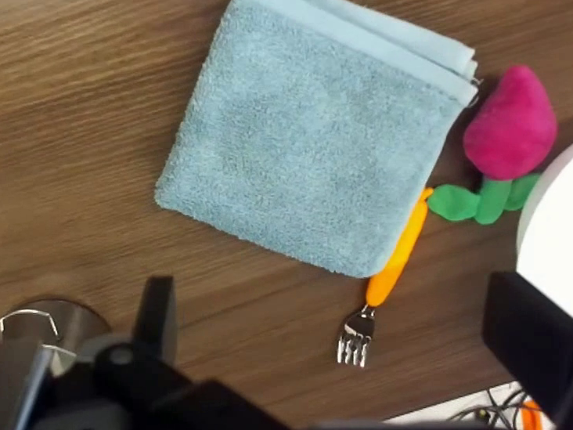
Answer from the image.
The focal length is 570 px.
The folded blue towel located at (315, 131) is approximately 168 mm in width.
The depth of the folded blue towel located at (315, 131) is 373 mm.
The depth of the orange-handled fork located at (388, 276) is 431 mm.
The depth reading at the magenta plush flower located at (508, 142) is 353 mm.
